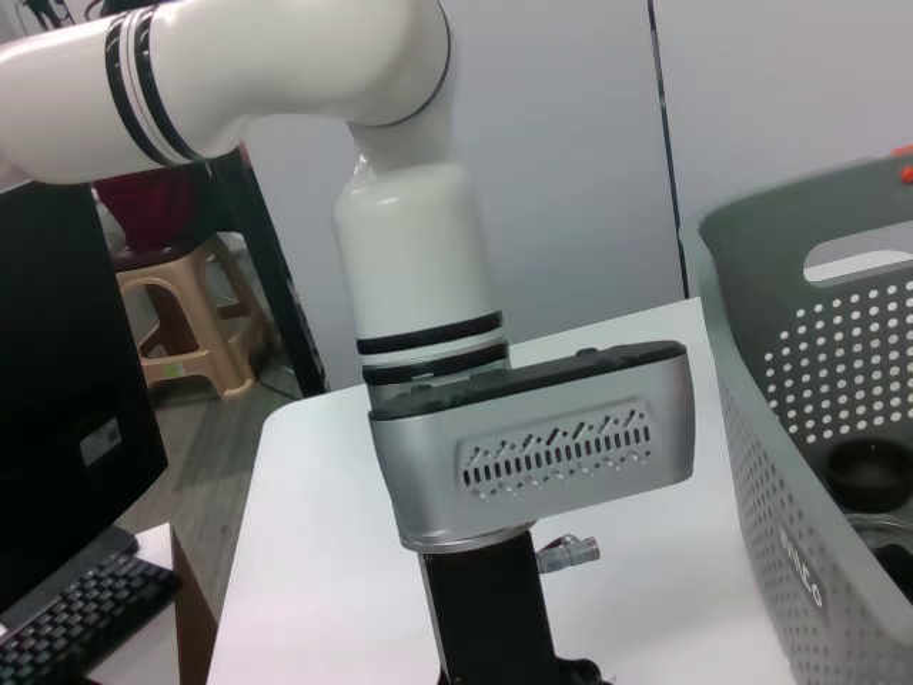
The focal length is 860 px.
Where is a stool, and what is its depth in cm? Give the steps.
Pixel: (217, 356)
Edges: (176, 245), (220, 396)
Size in the image = √((220 - 176)² + (396 - 245)²) = 157 px
Physical size ≈ 43.4 cm
Distance = focal length × physical size / size in the image = 860 × 43.4 / 157 = 237.7 cm
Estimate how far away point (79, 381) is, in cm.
81.9
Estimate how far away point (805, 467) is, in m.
0.309
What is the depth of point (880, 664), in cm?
27.3
